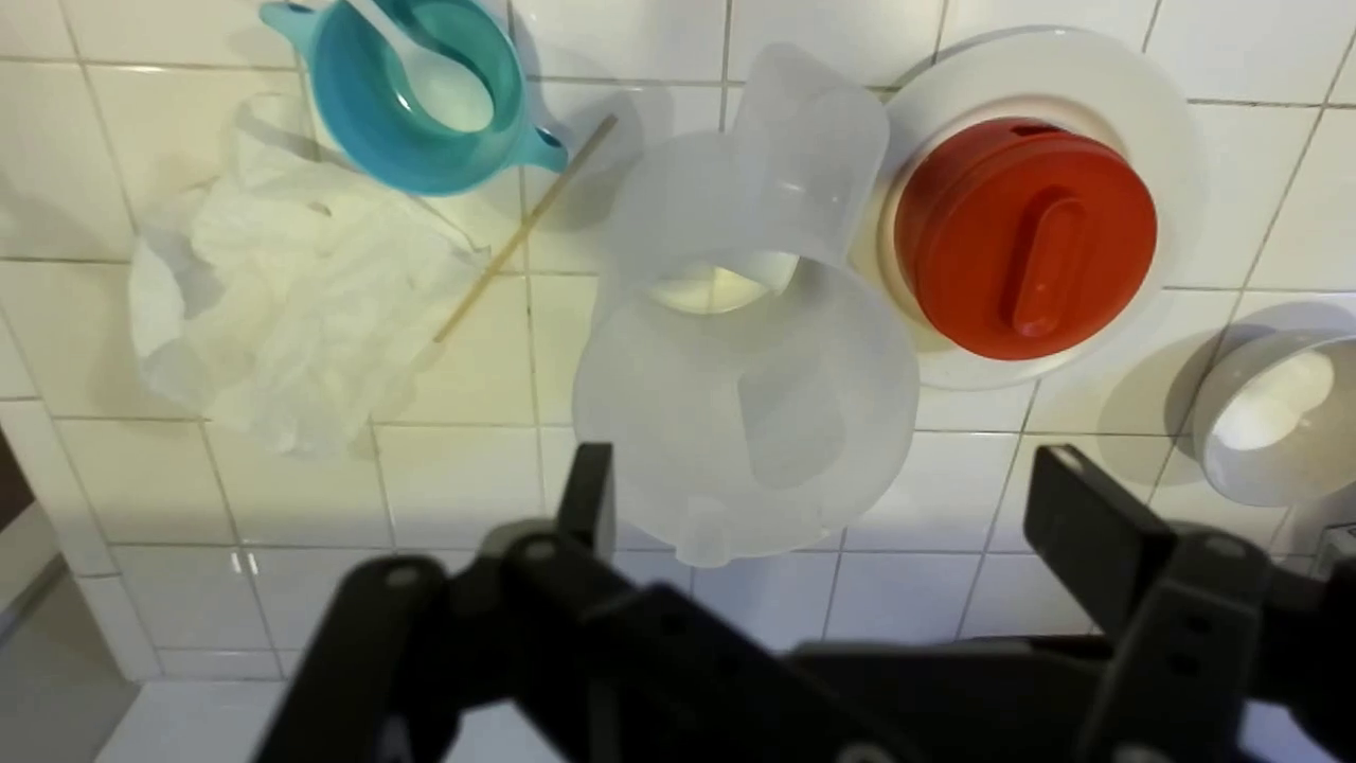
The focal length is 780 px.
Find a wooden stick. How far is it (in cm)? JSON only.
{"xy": [605, 128], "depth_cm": 42.5}
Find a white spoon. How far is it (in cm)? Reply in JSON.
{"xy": [453, 99], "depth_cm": 39.2}
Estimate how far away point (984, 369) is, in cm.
50.5
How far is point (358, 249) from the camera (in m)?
0.43
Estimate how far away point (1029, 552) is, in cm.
60.0
